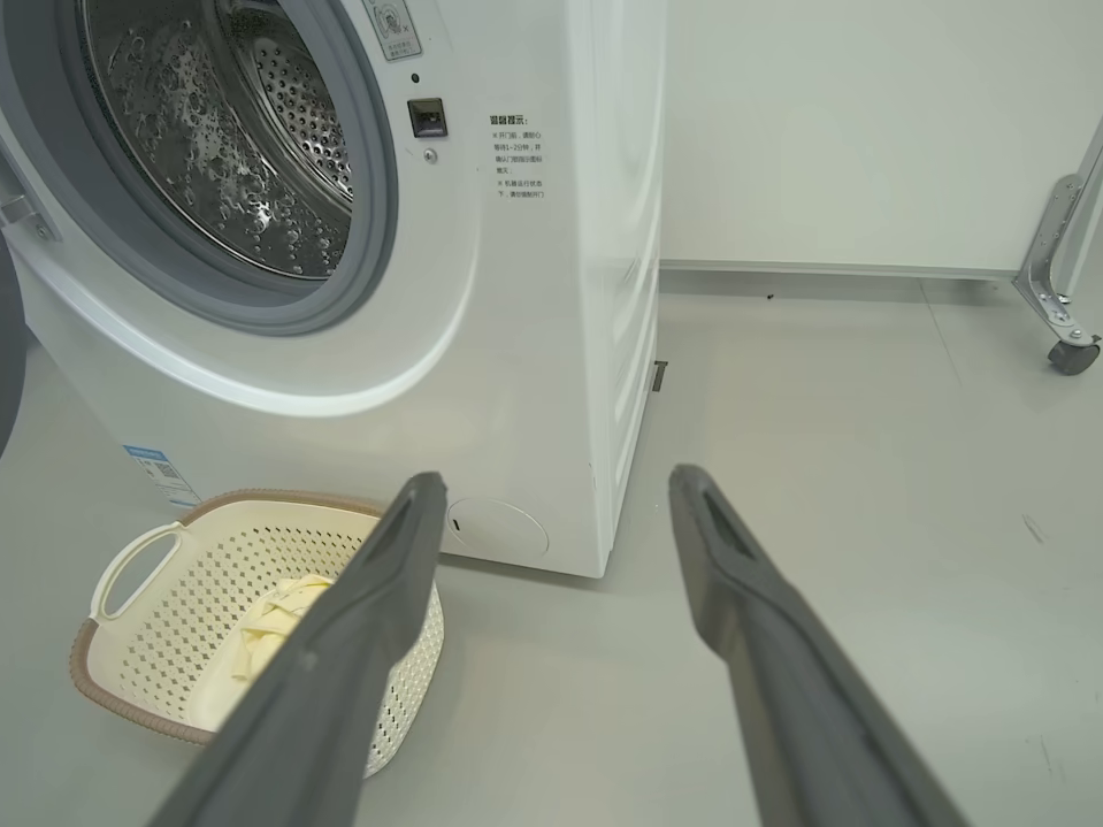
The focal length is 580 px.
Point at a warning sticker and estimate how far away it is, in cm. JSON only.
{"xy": [516, 135], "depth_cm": 31.1}
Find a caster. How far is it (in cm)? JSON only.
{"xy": [1069, 357], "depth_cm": 77.4}
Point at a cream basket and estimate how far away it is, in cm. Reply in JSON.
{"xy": [261, 537], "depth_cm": 58.9}
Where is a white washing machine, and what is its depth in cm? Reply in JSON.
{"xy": [445, 342], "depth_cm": 42.1}
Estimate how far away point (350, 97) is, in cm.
33.2
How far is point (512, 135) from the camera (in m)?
0.311
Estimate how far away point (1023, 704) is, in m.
0.472
